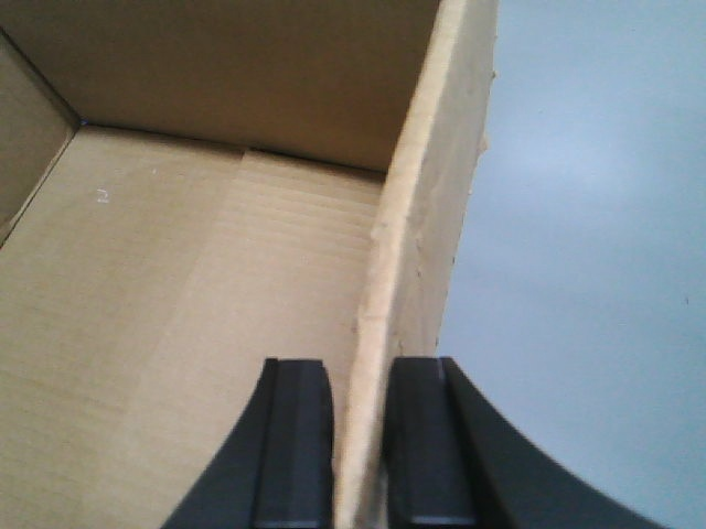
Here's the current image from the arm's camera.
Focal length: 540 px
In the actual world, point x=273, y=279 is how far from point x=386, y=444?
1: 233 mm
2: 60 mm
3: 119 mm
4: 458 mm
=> 1: 233 mm
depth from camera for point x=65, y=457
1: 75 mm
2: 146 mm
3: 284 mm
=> 3: 284 mm
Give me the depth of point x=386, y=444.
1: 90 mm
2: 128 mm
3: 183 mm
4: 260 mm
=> 1: 90 mm
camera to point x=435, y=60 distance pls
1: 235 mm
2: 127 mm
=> 2: 127 mm
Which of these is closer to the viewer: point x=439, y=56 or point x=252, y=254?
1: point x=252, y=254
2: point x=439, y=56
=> 2: point x=439, y=56
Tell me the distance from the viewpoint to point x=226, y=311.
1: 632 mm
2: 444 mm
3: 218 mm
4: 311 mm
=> 4: 311 mm
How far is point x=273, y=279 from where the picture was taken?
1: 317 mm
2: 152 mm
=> 1: 317 mm
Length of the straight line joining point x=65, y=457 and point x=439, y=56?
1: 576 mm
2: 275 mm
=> 2: 275 mm
